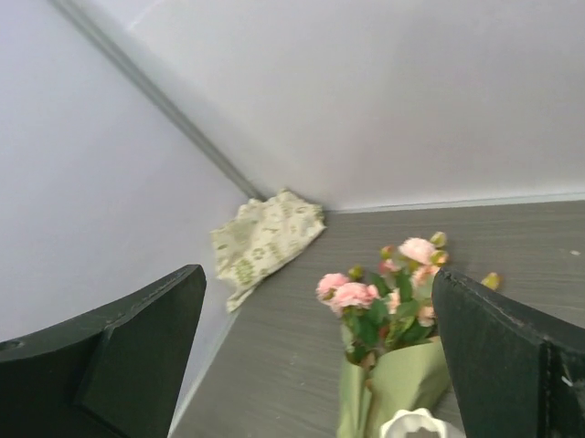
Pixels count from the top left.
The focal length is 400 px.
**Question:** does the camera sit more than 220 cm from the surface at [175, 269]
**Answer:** No.

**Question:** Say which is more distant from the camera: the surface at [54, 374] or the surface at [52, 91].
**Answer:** The surface at [52, 91].

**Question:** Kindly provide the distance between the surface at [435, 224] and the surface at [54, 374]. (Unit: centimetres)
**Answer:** 78.6 cm.

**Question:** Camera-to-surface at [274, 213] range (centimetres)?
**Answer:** 102.4 cm.

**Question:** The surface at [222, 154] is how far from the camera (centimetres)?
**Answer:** 106.3 cm.

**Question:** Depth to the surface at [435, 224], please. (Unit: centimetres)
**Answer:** 78.1 cm.

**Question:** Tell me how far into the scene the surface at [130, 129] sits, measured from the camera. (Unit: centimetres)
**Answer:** 92.1 cm.

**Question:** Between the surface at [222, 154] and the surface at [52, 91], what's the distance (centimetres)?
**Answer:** 38.9 cm.

